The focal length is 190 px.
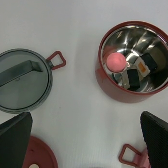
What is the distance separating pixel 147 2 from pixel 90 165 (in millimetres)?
421

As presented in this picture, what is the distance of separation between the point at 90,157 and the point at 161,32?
27.5cm

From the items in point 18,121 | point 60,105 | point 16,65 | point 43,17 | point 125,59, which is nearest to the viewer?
point 18,121

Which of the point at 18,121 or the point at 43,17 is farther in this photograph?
the point at 43,17

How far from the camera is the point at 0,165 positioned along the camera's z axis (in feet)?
0.32

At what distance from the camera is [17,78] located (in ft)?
1.30

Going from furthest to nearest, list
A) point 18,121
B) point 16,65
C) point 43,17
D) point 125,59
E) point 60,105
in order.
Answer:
point 43,17 > point 125,59 > point 60,105 > point 16,65 > point 18,121

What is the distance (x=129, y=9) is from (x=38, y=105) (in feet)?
1.07

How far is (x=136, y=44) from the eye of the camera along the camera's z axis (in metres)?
0.40

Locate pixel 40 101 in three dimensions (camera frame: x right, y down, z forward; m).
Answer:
(-0.088, 0.036, 0.386)

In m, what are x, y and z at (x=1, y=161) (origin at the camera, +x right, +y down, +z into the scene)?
(-0.044, 0.041, 0.097)

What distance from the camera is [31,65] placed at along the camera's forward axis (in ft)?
1.24

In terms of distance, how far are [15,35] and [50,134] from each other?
0.24 m

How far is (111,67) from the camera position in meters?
0.42

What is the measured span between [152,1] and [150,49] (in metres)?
0.18

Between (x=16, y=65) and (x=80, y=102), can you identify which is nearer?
(x=16, y=65)

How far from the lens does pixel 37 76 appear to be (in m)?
0.40

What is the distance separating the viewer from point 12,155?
0.11 meters

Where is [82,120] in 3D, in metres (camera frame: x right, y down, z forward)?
(-0.003, 0.077, 0.391)

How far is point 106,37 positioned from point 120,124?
176 millimetres

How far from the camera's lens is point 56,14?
1.540ft

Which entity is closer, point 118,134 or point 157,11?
point 118,134

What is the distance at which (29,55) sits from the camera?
41.7 centimetres
